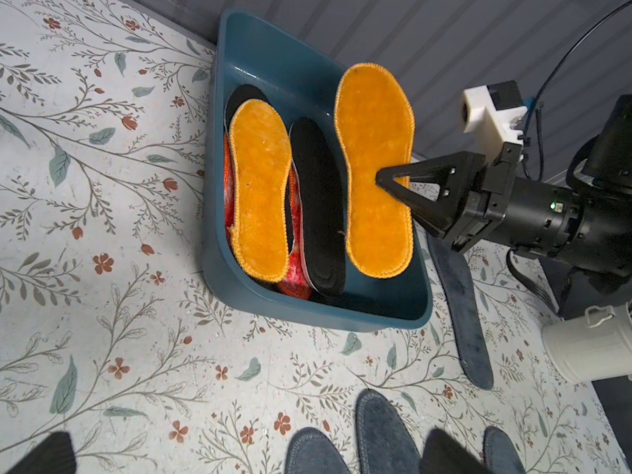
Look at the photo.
Can you tell me whether the point at (81, 277) or the point at (383, 197) is closer to the camera?
(1) the point at (81, 277)
(2) the point at (383, 197)
Answer: 1
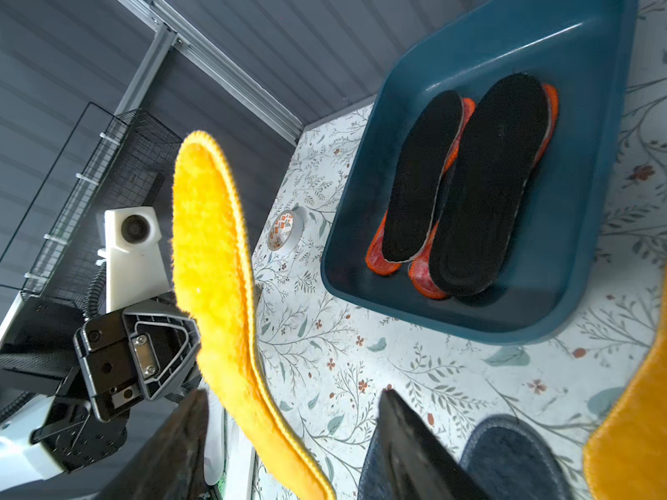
Can you tell me whether the point at (353, 393) or the point at (416, 94) is closer to the camera?
(1) the point at (416, 94)
(2) the point at (353, 393)
Answer: 2
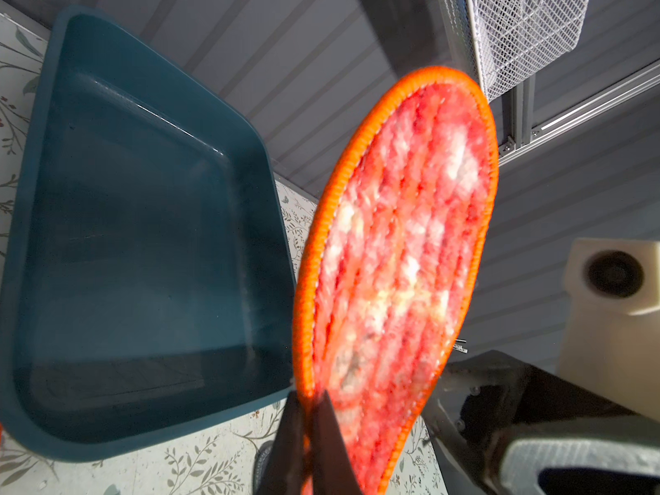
Can you tell me whether the point at (75, 458) or the point at (223, 145) is closer to the camera?
(1) the point at (223, 145)
(2) the point at (75, 458)
Answer: 2
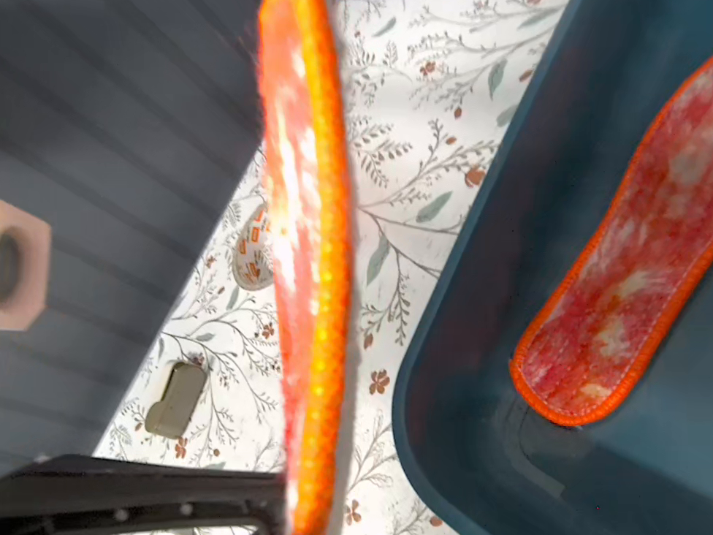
Can you tell me whether the point at (582, 27) or the point at (418, 105) is closer to the camera?
(1) the point at (582, 27)
(2) the point at (418, 105)
Answer: 1
